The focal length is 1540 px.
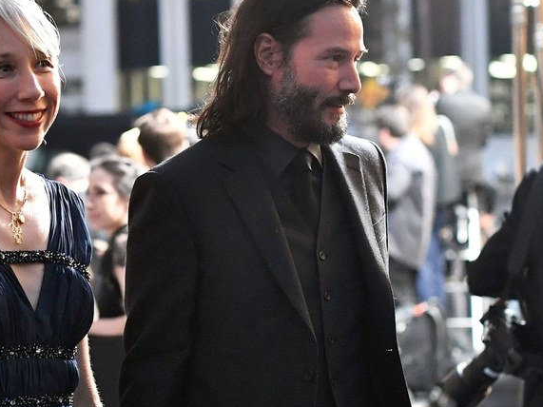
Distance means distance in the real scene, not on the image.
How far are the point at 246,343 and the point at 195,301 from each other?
14 cm

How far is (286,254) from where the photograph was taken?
3.22 metres

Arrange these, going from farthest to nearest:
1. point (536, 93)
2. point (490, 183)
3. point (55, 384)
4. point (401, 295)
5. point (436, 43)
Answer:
point (436, 43) > point (490, 183) > point (401, 295) > point (536, 93) > point (55, 384)

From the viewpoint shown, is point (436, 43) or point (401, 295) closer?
point (401, 295)

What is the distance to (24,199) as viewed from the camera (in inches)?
122

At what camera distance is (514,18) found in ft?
25.1

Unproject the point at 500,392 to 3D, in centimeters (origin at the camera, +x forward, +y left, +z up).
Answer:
(872, -129, -106)

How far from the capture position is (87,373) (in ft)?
10.5

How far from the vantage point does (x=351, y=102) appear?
3312mm

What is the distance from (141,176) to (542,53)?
461cm

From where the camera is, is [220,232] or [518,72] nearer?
[220,232]

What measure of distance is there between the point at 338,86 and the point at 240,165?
0.27 meters

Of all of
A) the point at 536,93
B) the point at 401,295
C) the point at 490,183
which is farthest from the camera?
the point at 490,183

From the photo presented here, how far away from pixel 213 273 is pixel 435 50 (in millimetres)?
42623

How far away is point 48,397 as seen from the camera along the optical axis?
9.79 feet

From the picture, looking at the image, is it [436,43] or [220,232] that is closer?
[220,232]

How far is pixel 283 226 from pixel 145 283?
0.33 metres

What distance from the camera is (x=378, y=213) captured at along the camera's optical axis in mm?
3499

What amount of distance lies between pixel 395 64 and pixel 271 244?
3799 centimetres

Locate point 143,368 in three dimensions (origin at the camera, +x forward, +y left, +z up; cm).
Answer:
(318, 27, -34)

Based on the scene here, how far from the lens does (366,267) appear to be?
333 cm

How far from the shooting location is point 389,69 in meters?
40.3

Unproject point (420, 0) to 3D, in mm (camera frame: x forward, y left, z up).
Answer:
(42410, -4079, 5558)
